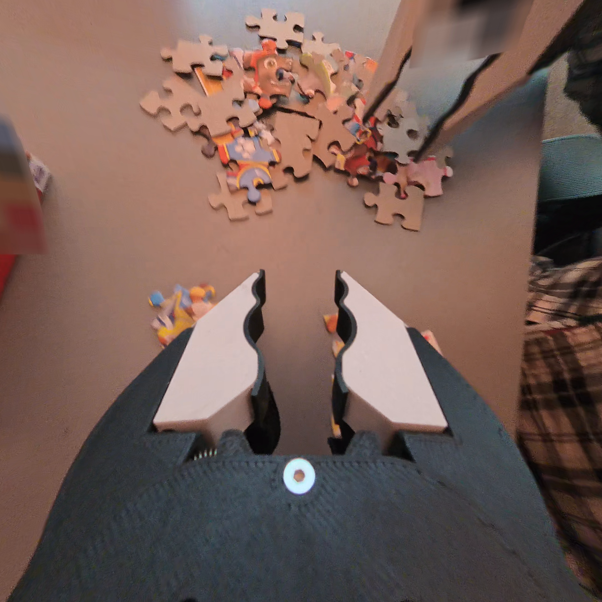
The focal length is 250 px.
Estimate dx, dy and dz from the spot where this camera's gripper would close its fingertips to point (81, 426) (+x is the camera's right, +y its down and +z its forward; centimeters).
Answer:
(-13.4, 9.2, 0.2)

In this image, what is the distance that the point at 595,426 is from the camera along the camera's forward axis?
210mm

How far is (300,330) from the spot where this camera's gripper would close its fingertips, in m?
0.047

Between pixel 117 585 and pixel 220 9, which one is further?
pixel 220 9

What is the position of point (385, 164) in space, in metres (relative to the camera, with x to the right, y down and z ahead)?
(0.071, -0.115, 0.213)

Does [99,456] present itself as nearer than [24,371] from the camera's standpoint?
Yes

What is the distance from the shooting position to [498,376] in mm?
195

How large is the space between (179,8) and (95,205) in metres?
0.189

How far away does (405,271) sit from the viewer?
0.659 feet

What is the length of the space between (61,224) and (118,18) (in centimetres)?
17.9

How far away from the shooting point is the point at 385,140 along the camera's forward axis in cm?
21.3

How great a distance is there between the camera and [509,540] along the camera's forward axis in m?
0.044

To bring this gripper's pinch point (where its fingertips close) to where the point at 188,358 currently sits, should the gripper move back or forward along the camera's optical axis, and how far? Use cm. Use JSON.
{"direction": "back", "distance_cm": 7.2}

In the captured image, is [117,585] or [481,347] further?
[481,347]

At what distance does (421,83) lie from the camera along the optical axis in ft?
0.774

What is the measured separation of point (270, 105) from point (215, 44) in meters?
0.077

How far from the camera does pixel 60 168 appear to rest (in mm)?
178

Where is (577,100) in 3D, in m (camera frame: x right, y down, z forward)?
(0.283, -0.205, 0.259)

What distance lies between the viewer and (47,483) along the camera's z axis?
5.78 inches

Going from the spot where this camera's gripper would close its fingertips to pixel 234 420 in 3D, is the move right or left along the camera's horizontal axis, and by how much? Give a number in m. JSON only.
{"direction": "left", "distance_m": 0.018}

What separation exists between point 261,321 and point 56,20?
0.299 m

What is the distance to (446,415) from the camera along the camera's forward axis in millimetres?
64

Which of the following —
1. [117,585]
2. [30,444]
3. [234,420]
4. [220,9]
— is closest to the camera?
[117,585]

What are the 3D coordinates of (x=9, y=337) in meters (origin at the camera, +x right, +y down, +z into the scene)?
(-0.181, 0.022, 0.157)

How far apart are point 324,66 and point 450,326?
230 mm

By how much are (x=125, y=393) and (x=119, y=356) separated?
0.383 ft

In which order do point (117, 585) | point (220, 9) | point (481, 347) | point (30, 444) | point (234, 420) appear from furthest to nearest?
1. point (220, 9)
2. point (481, 347)
3. point (30, 444)
4. point (234, 420)
5. point (117, 585)
